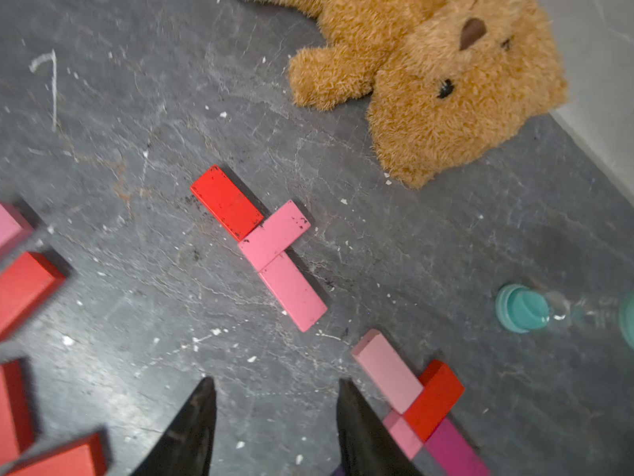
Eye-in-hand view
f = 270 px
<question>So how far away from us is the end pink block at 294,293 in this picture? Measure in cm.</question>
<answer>22.5 cm</answer>
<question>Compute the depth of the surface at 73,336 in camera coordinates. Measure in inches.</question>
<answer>7.1 in</answer>
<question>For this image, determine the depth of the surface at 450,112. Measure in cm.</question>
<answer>21.3 cm</answer>
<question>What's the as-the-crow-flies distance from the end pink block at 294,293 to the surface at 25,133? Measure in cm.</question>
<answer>25.6 cm</answer>
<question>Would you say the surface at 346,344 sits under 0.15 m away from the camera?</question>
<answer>No</answer>
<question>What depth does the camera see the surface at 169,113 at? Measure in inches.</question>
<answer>8.9 in</answer>
